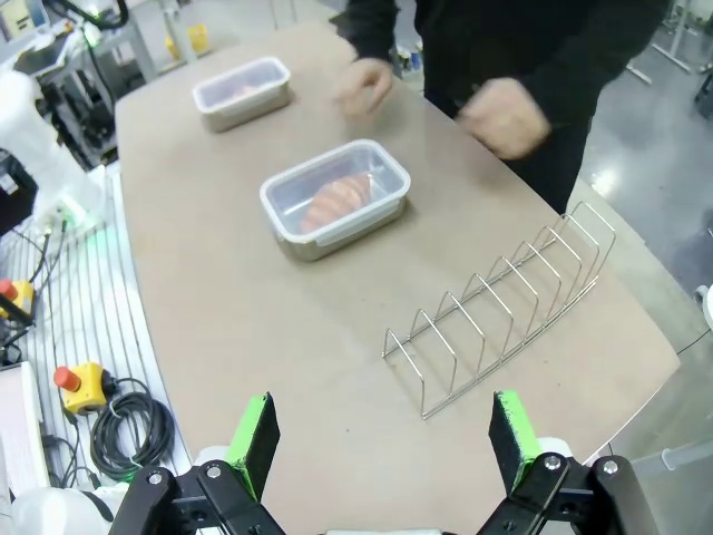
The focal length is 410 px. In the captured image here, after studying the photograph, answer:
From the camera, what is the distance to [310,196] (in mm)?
579

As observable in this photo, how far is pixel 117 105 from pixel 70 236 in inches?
17.46

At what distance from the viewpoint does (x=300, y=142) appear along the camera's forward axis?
0.703m

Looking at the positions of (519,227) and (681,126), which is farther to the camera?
(681,126)

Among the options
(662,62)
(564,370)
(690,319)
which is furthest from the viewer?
(662,62)

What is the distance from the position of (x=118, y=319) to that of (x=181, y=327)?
0.970 feet

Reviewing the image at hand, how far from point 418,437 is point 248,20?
3752mm

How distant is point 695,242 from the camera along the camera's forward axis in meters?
1.360

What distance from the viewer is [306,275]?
1.781ft

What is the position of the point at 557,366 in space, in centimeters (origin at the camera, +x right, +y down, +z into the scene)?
(23.1, 9.5, 40.6)

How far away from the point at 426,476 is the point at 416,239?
30.2 centimetres

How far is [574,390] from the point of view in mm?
387

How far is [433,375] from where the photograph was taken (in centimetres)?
43.5

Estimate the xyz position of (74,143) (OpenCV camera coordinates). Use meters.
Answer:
(-1.643, -0.819, 1.933)

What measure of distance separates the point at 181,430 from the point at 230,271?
0.781 feet

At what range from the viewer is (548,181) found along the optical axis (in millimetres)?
649

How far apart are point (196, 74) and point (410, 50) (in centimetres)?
159.4

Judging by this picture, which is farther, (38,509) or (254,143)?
(254,143)

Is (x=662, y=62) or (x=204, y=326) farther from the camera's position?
(x=662, y=62)

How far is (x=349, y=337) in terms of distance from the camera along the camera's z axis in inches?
19.01

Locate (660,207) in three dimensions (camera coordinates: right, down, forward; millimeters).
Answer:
(1459, -342, 1495)

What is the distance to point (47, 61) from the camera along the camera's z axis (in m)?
1.627

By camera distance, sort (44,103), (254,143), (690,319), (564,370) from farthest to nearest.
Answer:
(44,103)
(690,319)
(254,143)
(564,370)
